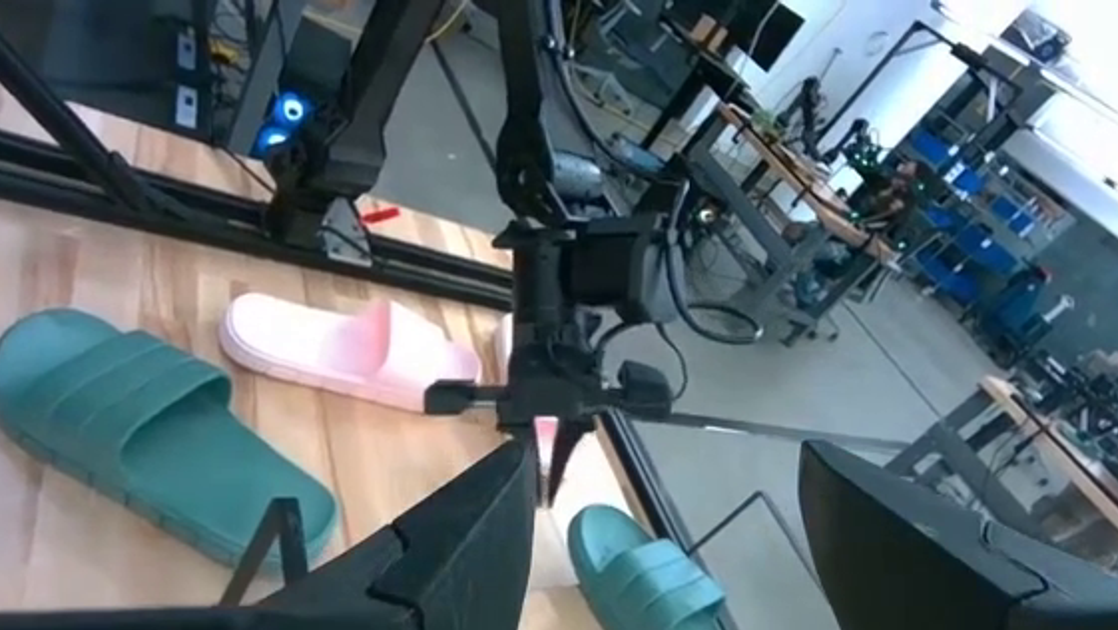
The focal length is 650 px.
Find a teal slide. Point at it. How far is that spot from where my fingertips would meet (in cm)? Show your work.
Where the fingertips would meet: at (685, 465), depth ≈ 10.9 cm
Teal slide: at (110, 401), depth ≈ 42.2 cm
Ahead = object depth − fingertip depth = 42.2 − 10.9 = 31.3 cm
Right of the fingertips ≈ -34.5 cm
Down from the fingertips ≈ 1.3 cm
Distance = √(ahead² + right² + down²) = √(31.3² + (-34.5)² + 1.3²) = 46.6 cm
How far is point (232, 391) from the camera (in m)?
0.496
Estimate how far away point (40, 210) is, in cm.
56.1
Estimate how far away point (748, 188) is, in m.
3.972
